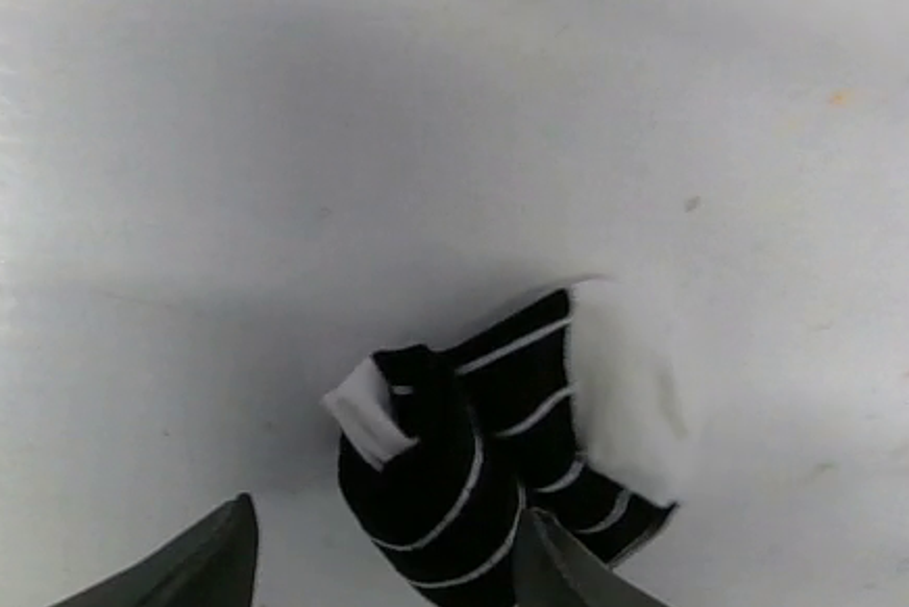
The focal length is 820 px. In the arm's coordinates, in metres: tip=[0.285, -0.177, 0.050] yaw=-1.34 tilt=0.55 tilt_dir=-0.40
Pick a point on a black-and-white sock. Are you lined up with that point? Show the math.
Black-and-white sock: at (436, 505)
Where the gripper would land: (348, 460)
Offset right in the picture ≈ 0.015 m
Offset up in the picture ≈ -0.006 m
Picture right, in the arm's axes = (cos(yaw), sin(yaw)) = (cos(-1.34), sin(-1.34)) = (0.229, -0.973)
Picture up, in the arm's axes = (-sin(yaw), cos(yaw)) = (0.973, 0.229)
Move = offset right × picture right + offset up × picture up = 0.015 × (0.229, -0.973) + (-0.006) × (0.973, 0.229) = (-0.002, -0.016) m
Target = tip + move = (0.285, -0.177) + (-0.002, -0.016) = (0.283, -0.193) m
Length of the move = √((-0.002)² + (-0.016)²) = 0.016 m
Lined up (within 0.02 m)? 0.016 < 0.02, so yes
